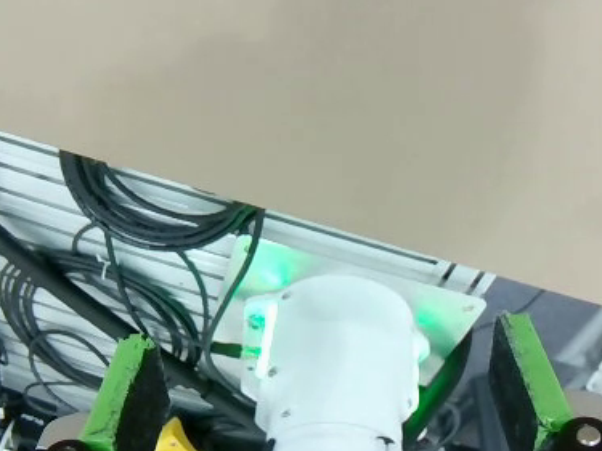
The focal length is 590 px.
<question>What depth does the camera see the surface at (117, 0) at? Roughly is fine.</question>
<answer>About 0.26 m.</answer>
<question>Is the surface at (288, 31) further away from the camera than the surface at (204, 138)? Reply YES or NO.</question>
<answer>NO.</answer>
<question>Now determine: the surface at (490, 236) or the surface at (506, 97), which is farther from the camera?</question>
<answer>The surface at (490, 236).</answer>
<question>What's the 3D distance the surface at (490, 236) to the surface at (214, 26)? Roughly is fine.</question>
<answer>About 0.17 m.</answer>
<question>What's the camera depth reading for the surface at (214, 26)? Roughly is fine.</question>
<answer>About 0.26 m.</answer>
<question>distance camera the surface at (301, 121)
Roughly is fine.</question>
<answer>About 0.28 m.</answer>
